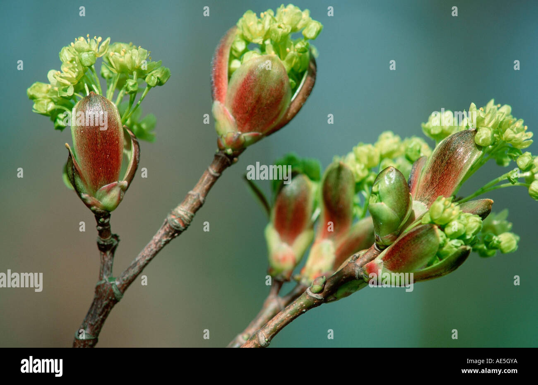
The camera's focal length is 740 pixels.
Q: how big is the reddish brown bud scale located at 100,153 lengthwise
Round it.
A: 0.02 m
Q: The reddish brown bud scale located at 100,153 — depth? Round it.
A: 0.14 m
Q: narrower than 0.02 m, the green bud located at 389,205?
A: yes
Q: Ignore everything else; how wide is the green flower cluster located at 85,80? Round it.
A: 0.03 m
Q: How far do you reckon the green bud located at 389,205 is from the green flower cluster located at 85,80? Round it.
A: 0.06 m
